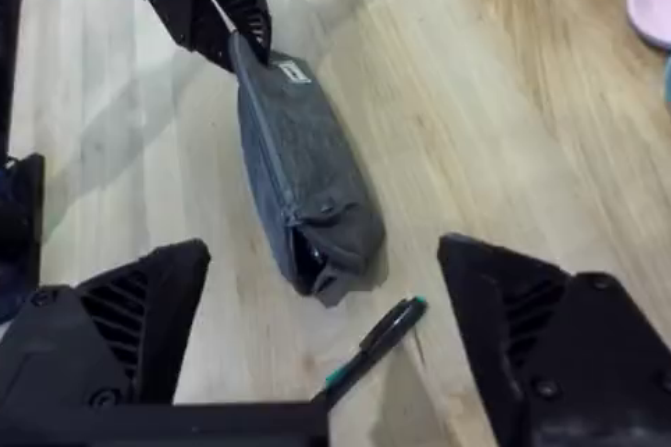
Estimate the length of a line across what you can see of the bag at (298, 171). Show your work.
Physical span ≈ 22.2 cm
Edges: (240, 35), (349, 289)
Apparent span = √((349 - 240)² + (289 - 35)²) = 276 px
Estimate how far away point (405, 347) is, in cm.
35.3
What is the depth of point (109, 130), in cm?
59.0
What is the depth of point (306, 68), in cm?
46.3
